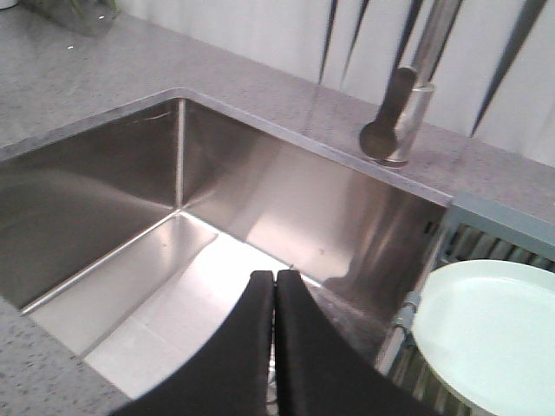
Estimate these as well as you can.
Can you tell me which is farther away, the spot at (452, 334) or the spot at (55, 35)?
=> The spot at (55, 35)
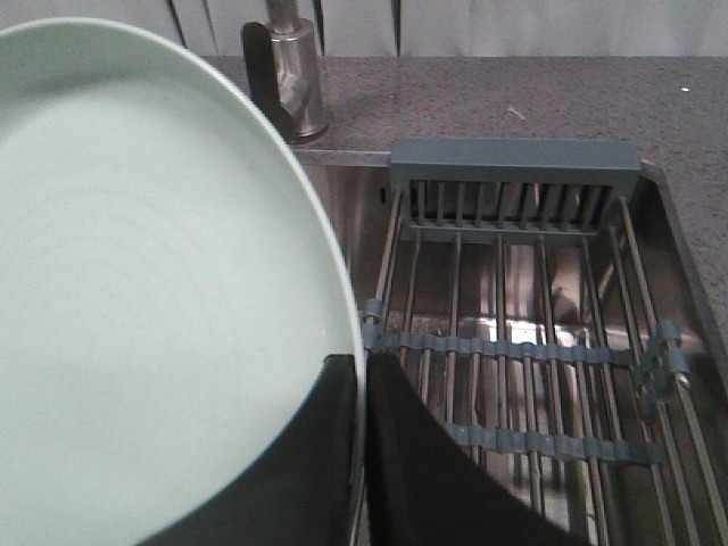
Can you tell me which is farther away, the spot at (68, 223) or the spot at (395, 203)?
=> The spot at (395, 203)
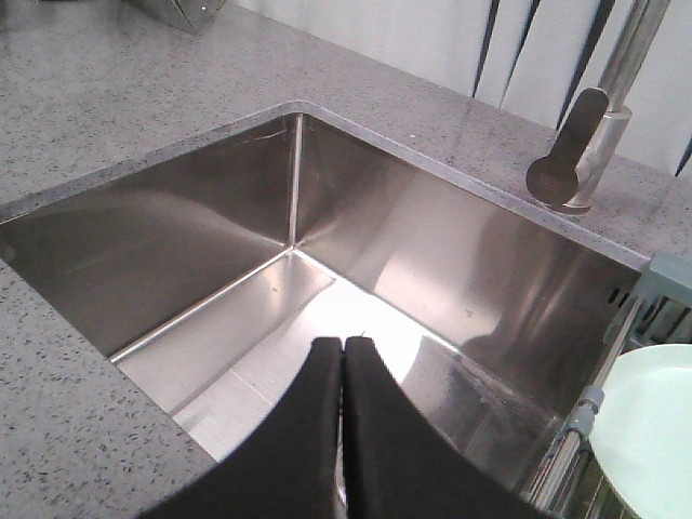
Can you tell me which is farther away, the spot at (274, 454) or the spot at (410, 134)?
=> The spot at (410, 134)
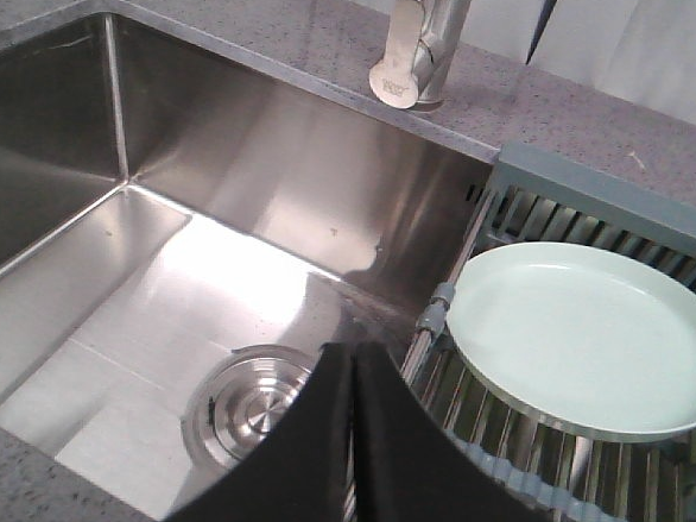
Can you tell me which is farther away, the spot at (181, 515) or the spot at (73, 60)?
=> The spot at (73, 60)
